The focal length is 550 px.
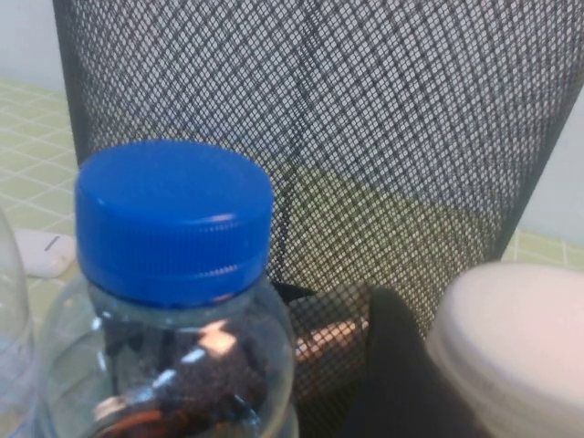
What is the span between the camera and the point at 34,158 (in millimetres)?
711

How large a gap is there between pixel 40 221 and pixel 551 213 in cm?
54.8

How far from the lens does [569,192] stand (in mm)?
593

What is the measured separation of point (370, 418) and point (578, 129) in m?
0.584

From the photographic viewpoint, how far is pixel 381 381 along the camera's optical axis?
0.080m

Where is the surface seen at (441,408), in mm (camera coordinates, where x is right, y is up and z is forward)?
(20, -24, 74)

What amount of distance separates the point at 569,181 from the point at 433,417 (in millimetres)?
592

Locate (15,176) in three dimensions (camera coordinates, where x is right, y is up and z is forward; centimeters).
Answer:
(-32.6, 6.4, 66.4)

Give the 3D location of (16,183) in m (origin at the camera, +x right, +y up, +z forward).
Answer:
(-0.318, 0.054, 0.649)

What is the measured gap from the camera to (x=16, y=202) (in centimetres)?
61.5

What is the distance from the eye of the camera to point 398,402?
0.074 m

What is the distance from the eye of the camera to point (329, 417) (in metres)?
0.194

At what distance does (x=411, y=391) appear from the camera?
0.255 ft

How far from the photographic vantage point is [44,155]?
719mm

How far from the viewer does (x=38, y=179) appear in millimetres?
665
